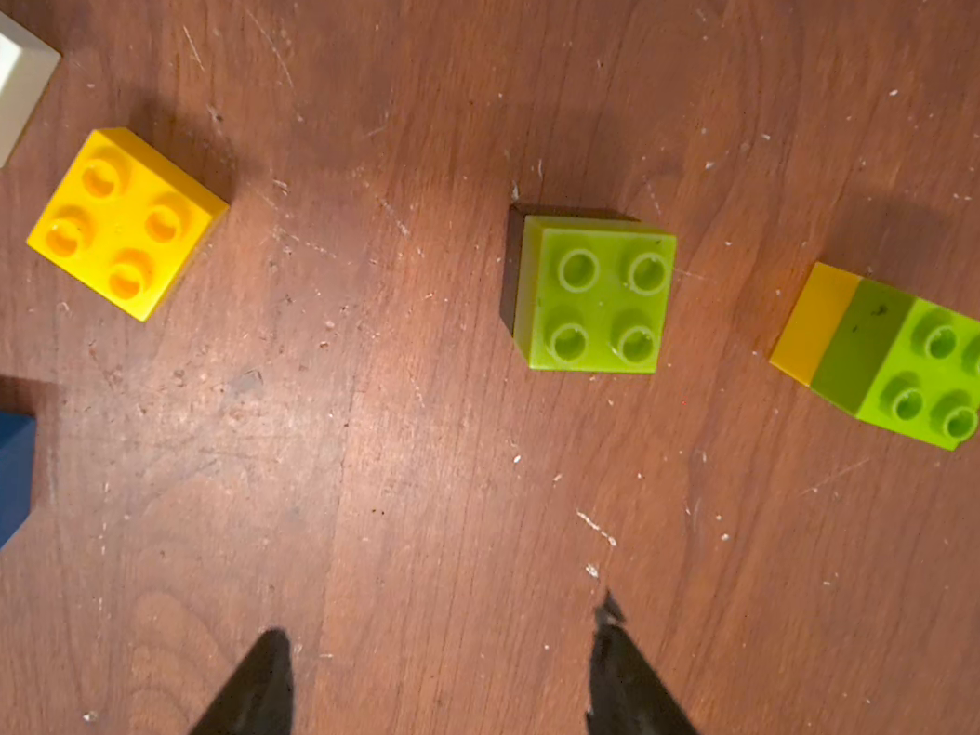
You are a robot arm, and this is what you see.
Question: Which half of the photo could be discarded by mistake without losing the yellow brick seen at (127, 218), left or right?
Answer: right

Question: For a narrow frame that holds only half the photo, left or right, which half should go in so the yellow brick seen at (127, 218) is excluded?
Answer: right

